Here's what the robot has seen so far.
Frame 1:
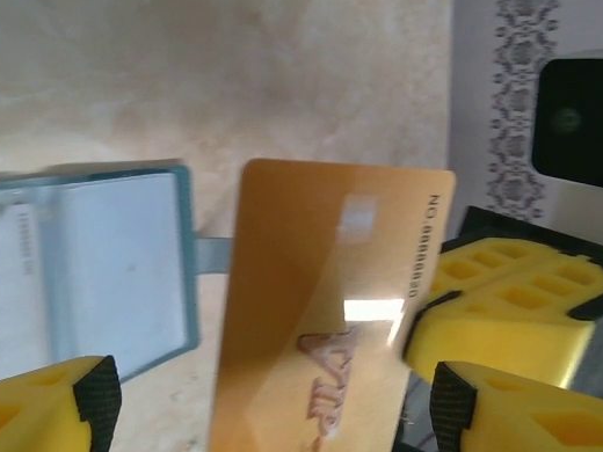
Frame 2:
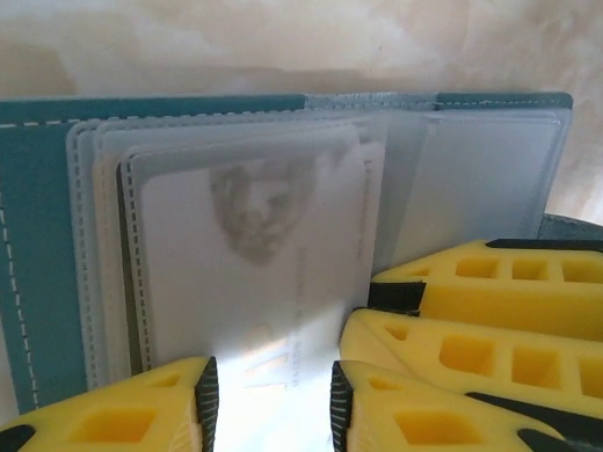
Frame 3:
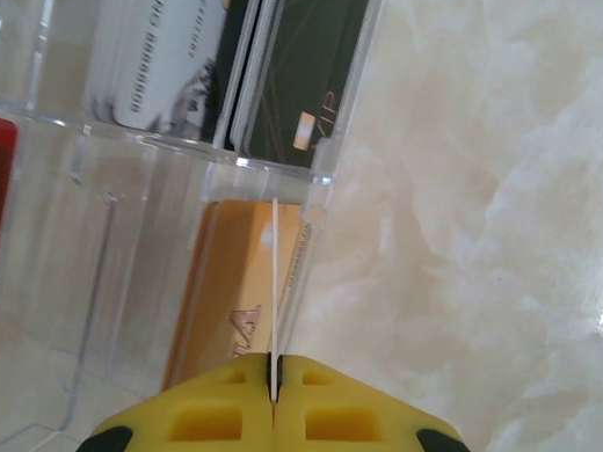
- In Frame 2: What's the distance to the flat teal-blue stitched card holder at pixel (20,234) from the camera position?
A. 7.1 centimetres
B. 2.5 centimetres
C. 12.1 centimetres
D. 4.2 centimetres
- A
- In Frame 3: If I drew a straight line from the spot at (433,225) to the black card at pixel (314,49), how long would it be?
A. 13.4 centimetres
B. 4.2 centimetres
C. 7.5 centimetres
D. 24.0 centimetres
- C
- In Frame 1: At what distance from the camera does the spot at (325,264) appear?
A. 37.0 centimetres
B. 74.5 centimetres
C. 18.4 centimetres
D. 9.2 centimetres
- D
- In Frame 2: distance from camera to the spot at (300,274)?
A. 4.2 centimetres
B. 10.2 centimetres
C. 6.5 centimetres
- B
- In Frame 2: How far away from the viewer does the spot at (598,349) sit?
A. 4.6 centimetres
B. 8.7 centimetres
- B
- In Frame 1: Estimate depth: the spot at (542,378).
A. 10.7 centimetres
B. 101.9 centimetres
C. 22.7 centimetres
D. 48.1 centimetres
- A
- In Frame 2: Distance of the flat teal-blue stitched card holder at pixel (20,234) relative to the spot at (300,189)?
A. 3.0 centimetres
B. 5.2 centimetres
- B
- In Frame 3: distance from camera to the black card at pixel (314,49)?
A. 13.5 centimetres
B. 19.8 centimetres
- A
